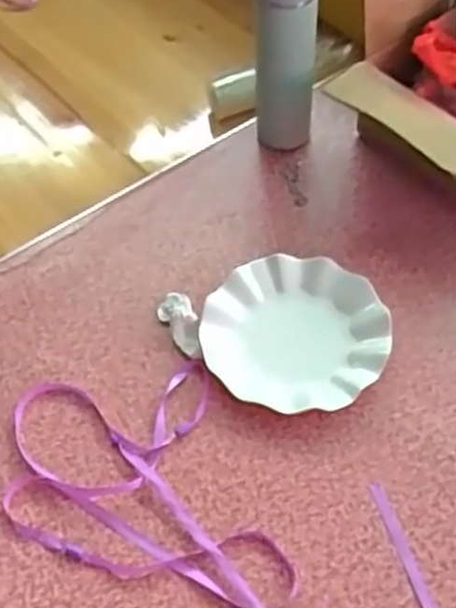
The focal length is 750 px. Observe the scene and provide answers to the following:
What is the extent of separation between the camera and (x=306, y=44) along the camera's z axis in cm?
80.5

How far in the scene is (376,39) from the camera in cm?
84.9

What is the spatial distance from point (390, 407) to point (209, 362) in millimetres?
179

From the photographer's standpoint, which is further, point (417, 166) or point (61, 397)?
point (417, 166)

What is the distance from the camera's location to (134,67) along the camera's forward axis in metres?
1.096

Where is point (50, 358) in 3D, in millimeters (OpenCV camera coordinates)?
(-175, 55, 757)

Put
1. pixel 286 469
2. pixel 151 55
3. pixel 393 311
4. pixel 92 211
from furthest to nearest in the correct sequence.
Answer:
pixel 151 55
pixel 92 211
pixel 393 311
pixel 286 469

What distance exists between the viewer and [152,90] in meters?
1.063

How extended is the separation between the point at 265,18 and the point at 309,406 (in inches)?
15.55

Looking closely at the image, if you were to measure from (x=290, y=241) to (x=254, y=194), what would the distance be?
0.277ft

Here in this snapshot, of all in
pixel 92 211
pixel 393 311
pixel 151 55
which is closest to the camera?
pixel 393 311

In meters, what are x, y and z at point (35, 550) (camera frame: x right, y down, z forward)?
(-0.163, 0.209, 0.633)

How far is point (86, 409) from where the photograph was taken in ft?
2.367

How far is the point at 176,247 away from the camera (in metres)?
0.846

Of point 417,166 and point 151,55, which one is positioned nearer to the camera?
point 417,166

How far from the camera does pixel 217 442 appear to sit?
687 mm

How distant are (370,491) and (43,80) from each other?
0.762 m

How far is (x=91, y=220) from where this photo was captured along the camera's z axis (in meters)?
0.863

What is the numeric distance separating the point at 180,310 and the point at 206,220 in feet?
0.484

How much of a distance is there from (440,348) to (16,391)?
1.368ft

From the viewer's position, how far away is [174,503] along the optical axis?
65.1 cm

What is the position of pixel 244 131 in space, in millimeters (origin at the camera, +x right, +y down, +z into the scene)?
(22, -210, 939)
